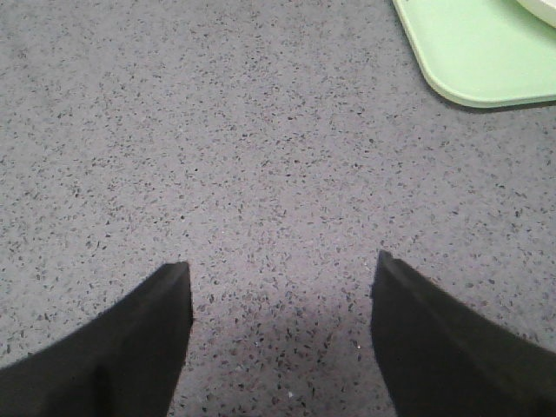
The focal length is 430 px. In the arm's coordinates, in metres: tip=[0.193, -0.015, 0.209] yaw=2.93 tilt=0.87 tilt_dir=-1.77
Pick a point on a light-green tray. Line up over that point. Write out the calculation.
Light-green tray: at (485, 52)
Going straight down, the gripper lands at: (272, 363)
Gap right in the image ≈ 0.143 m
Gap up in the image ≈ 0.206 m
Image right, in the arm's axes = (cos(yaw), sin(yaw)) = (cos(2.93), sin(2.93)) = (-0.978, 0.210)
Image up, in the arm's axes = (-sin(yaw), cos(yaw)) = (-0.210, -0.978)
Move = gap right · image right + gap up · image up = 0.143 · (-0.978, 0.210) + 0.206 · (-0.210, -0.978) = (-0.183, -0.171) m
Target = tip + move = (0.193, -0.015) + (-0.183, -0.171) = (0.010, -0.186) m
Length of the move = √((-0.183)² + (-0.171)²) = 0.250 m
Already lined up (within 0.02 m)? 0.250 ≥ 0.02, so no
